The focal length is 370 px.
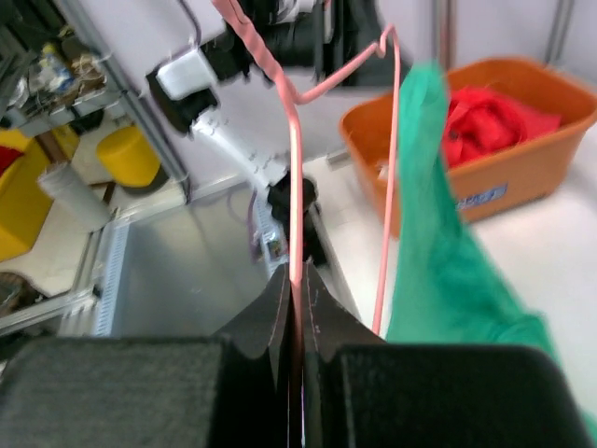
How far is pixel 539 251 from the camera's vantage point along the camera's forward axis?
0.592 meters

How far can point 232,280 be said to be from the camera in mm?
724

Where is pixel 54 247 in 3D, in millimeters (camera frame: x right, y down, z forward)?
(-1566, 122, 2303)

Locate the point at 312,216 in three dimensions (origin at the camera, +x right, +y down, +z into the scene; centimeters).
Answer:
(2.7, -2.6, 73.9)

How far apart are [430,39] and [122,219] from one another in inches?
34.84

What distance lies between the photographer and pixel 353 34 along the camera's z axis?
1.161ft

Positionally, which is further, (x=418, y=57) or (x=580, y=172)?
(x=418, y=57)

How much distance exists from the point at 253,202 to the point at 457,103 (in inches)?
19.05

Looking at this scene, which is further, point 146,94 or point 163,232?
point 163,232

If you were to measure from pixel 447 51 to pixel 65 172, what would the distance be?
0.902 m

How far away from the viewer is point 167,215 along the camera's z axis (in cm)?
93.3

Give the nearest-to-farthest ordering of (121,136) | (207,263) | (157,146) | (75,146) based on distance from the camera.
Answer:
1. (207,263)
2. (157,146)
3. (121,136)
4. (75,146)

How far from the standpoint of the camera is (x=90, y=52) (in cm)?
69.9

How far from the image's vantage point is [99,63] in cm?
70.8

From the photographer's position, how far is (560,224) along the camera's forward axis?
2.023 ft

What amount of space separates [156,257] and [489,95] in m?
0.741

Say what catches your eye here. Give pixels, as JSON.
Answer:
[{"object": "pink hanger", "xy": [296, 187]}]

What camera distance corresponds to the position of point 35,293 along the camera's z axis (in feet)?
4.108
